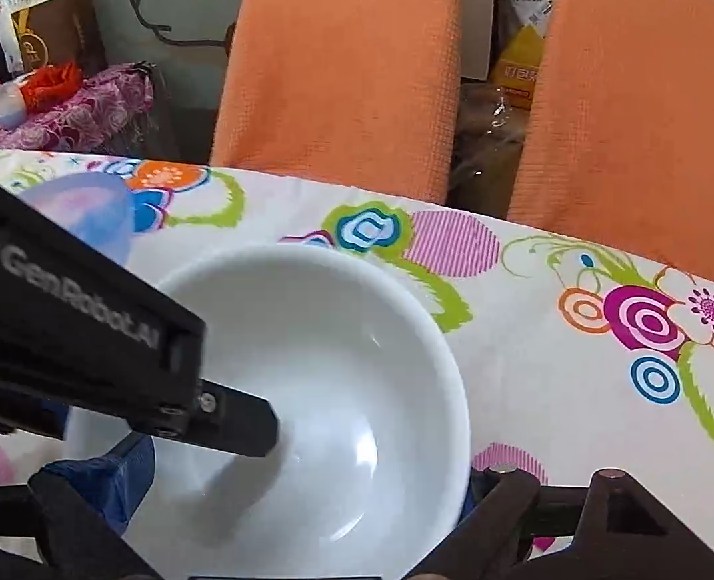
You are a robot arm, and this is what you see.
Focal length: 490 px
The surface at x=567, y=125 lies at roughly 58.9 centimetres from the camera.
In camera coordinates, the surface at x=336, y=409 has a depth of 15.1 centimetres.
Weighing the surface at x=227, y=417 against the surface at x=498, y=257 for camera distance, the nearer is the surface at x=227, y=417.
